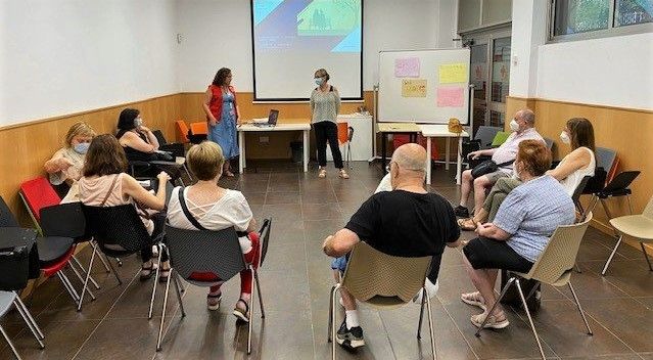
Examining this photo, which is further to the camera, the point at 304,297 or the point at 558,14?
the point at 558,14

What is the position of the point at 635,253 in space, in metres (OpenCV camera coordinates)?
(2.54, 0.60, 4.47)

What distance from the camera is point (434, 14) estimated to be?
9.21 m

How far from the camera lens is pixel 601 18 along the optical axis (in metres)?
5.29

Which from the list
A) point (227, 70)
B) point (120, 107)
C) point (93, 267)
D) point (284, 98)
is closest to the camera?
point (93, 267)

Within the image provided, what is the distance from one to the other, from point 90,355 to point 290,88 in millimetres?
6856

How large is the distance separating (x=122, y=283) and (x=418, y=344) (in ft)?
7.20

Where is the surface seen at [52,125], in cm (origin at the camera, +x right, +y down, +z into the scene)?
(-217, -43, 430)

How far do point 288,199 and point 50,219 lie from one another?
129 inches

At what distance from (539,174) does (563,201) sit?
20 cm

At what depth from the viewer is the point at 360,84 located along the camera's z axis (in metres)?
9.27

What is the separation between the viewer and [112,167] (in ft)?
11.1

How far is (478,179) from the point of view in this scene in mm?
5297

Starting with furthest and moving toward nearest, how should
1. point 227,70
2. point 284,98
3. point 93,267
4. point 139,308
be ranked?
point 284,98 → point 227,70 → point 93,267 → point 139,308

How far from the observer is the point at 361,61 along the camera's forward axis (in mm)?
9203

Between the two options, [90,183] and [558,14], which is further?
[558,14]

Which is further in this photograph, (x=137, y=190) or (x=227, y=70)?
(x=227, y=70)

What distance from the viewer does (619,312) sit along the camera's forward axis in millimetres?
3400

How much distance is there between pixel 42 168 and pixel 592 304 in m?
4.01

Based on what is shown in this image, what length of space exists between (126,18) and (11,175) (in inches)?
125

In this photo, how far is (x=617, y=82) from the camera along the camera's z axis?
16.0 ft

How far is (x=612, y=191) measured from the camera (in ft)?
14.6

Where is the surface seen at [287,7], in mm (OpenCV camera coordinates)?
(-642, -2847, 8969)
